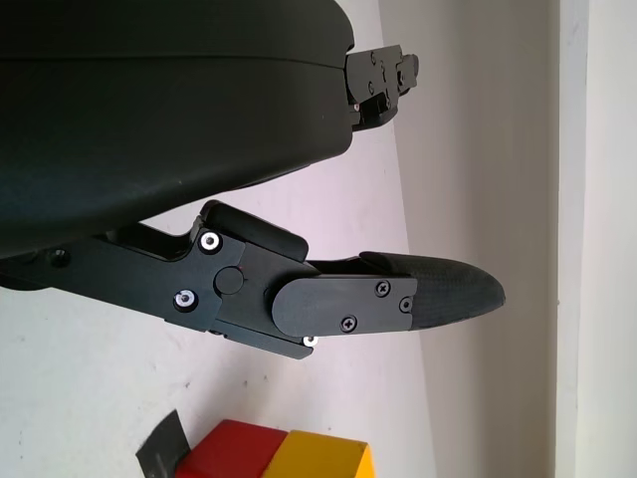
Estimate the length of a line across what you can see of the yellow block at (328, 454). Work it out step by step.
Actual size ≈ 4.9 cm
Endpoints: (276, 454), (370, 454)
Size in pixels = 370 − 276 = 94 px
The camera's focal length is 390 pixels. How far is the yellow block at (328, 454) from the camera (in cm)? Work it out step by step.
Depth = focal length × actual size / size in pixels = 390 × 4.9 / 94 = 20.3 cm
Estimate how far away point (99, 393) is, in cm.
16.8
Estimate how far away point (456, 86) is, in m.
0.44
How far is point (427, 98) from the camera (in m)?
0.46
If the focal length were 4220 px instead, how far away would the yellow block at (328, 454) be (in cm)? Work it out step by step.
Depth = focal length × actual size / size in pixels = 4220 × 4.9 / 94 = 220.0 cm
